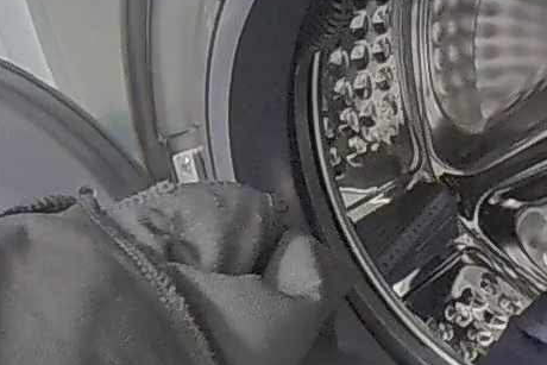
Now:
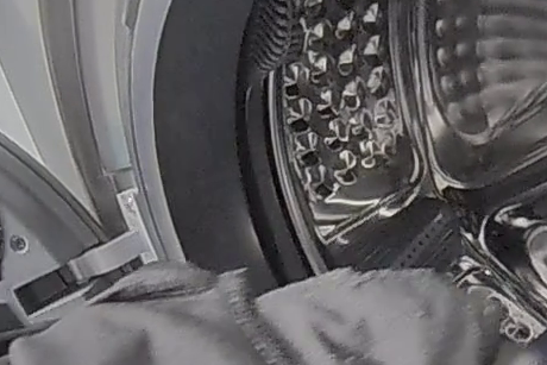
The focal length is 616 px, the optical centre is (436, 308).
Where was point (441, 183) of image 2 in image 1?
[439, 170]
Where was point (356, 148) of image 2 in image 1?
[363, 136]
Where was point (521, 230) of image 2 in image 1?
[511, 210]
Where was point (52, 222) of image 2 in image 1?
[110, 170]
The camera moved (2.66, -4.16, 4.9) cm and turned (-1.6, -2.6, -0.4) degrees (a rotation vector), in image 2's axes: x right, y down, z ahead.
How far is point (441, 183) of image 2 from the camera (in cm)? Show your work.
In image 1: (439, 170)
Lens distortion: small
Without the rotation = (439, 170) rotated by (1.6, 2.6, 0.4) degrees = (468, 152)
Shift in y = 152 − 183 = -31 px
Pixels from centre = 152 − 308 = -156 px
Depth = (focal length × move down − pixels from centre × move ahead) / shift = (616 × (-4.16) − (-156) × 4.9) / (-31) = (-2562.56 − (-764.4)) / (-31) = -1798.16 / (-31) = 58.0 cm
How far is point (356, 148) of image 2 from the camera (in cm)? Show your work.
In image 1: (363, 136)
Lens distortion: small
Without the rotation = (363, 136) rotated by (1.6, 2.6, 0.4) degrees = (392, 118)
Shift in x = 392 − 356 = 36 px
Pixels from centre = 392 − 436 = -44 px
Depth = (focal length × move right − pixels from centre × move ahead) / shift = (616 × 2.66 − (-44) × 4.9) / 36 = (1638.56 − (-215.6)) / 36 = 1854.16 / 36 = 51.5 cm
